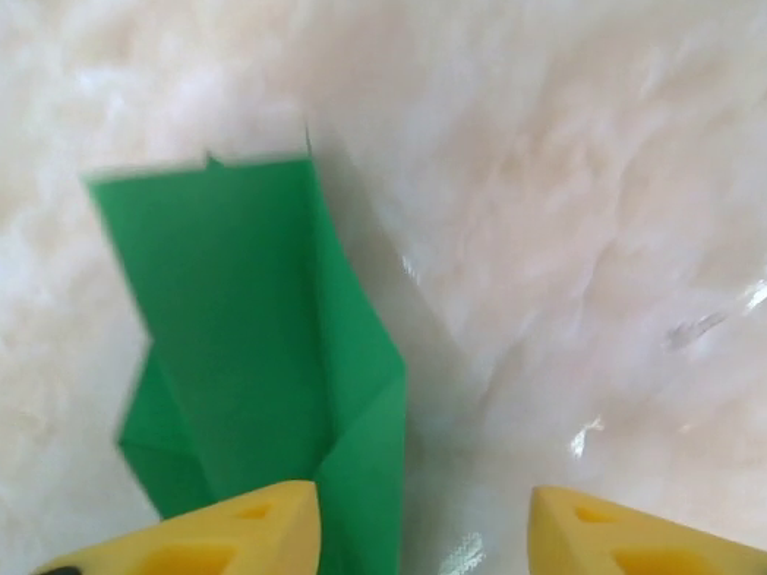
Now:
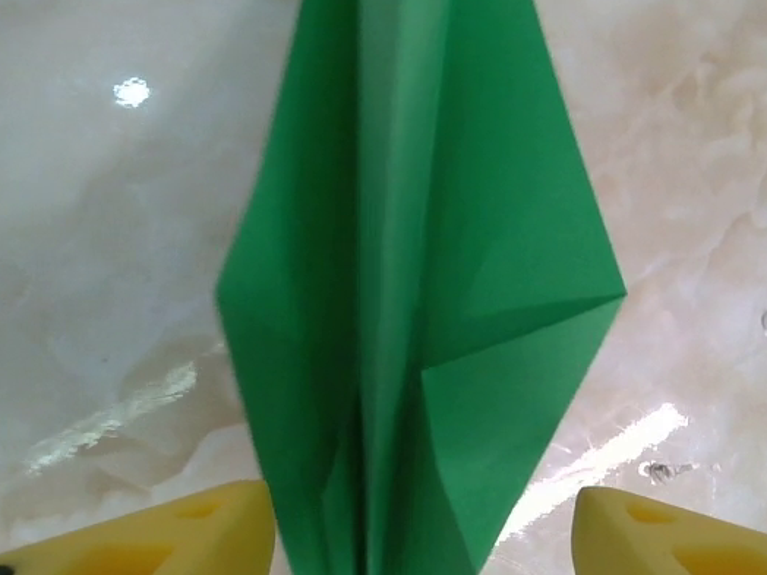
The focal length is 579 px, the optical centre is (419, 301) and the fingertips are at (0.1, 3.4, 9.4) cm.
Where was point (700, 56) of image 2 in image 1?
[516, 131]
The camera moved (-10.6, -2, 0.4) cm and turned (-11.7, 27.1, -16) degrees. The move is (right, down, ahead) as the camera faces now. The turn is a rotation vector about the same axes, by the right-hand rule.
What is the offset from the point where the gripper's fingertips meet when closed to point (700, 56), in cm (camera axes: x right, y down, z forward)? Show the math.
Same point in image 1: (516, 131)
Lens distortion: small
Without the rotation = (516, 131) rotated by (11.7, -27.1, 16) degrees = (302, -14)
Parallax in x = 302 − 700 = -398 px
Pixels from centre = 302 − 419 = -117 px
Depth = (focal length × move right − pixels from centre × move ahead) / parallax = (579 × (-10.6) − (-117) × 0.4) / (-398) = (-6137.4 − (-46.8)) / (-398) = -6090.6 / (-398) = 15.3 cm
Right of the camera = (x − centre x) × depth / focal length = (700 − 419) × 15.3 / 579 = 7.4 cm
Down from the camera = (y − centre y) × depth / focal length = (56 − 301) × 15.3 / 579 = -6.5 cm
From the fingertips = (right, down, depth) − fingertips = (7.4, -6.5, 15.3) − (0.1, 3.4, 9.4) = (7.3, -9.9, 5.9) cm
Between the fingers? no
